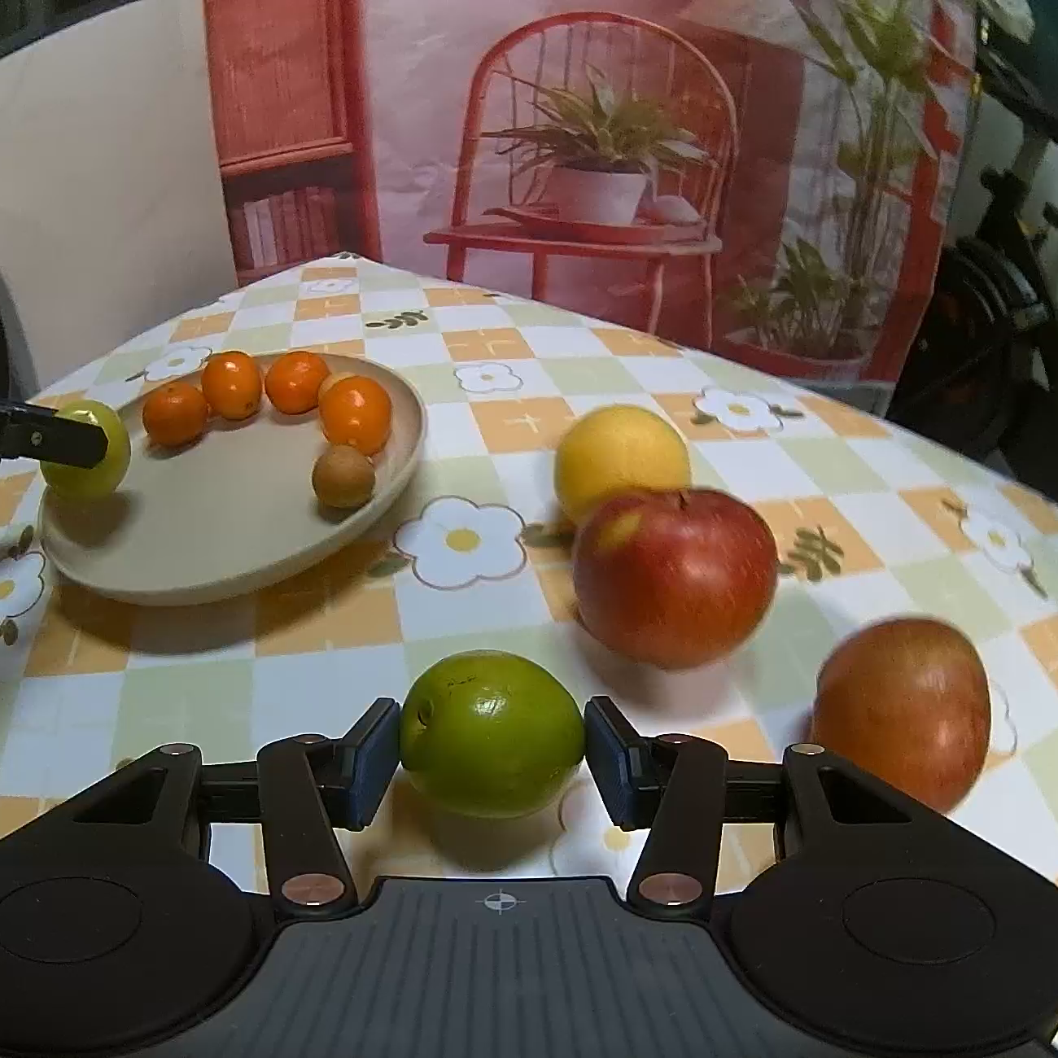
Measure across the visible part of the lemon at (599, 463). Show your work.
Real size: about 5.2 cm
Edges: (554, 481), (678, 433)
Apparent size = sqrt((678 - 554)^2 + (481 - 433)^2) = 133 px
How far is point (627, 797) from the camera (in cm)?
9.7
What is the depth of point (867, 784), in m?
0.07
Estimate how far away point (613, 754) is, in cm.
10.7
